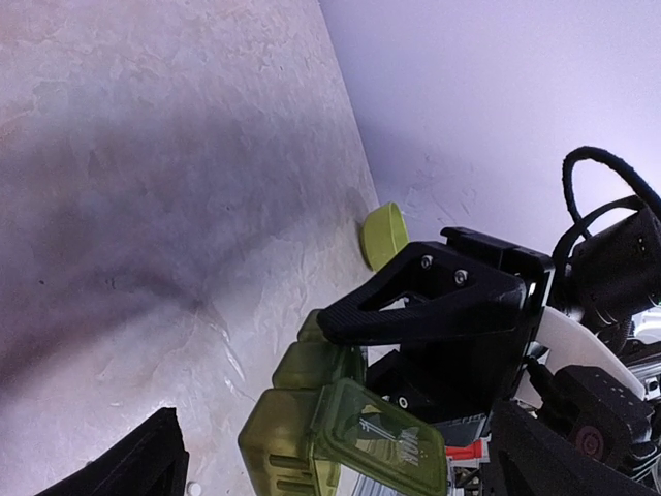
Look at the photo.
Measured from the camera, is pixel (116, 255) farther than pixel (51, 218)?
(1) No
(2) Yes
2
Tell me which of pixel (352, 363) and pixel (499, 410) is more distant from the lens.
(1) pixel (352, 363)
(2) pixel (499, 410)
1
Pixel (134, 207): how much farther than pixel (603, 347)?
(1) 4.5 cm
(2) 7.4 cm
1
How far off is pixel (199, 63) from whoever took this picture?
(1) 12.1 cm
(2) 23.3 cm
2
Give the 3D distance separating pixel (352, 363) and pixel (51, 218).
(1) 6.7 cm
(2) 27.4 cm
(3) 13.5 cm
3
